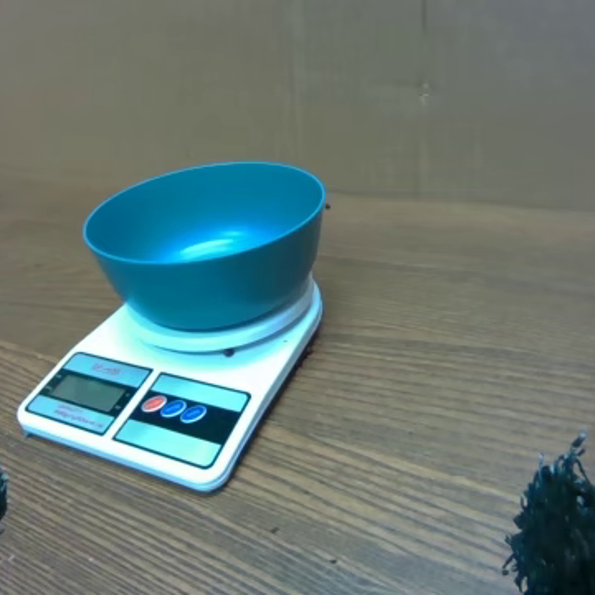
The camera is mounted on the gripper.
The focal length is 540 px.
How far the fingers are from the red button? Roughly is fine.
~0.25 m
Should the hand be moved left or right to match up with the bowl at pixel column 204, row 237?
left
Must the end effector translate rightward to align with the display at pixel column 91, row 394? Reply YES or NO.
NO
